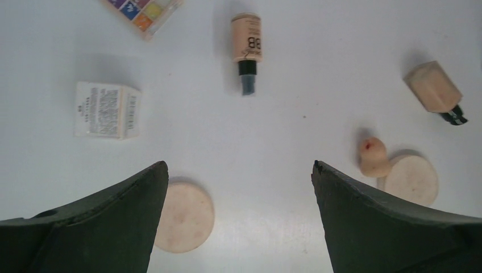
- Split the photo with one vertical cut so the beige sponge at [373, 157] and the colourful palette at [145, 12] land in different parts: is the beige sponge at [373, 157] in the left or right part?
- right
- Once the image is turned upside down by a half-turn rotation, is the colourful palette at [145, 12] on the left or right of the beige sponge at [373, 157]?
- right
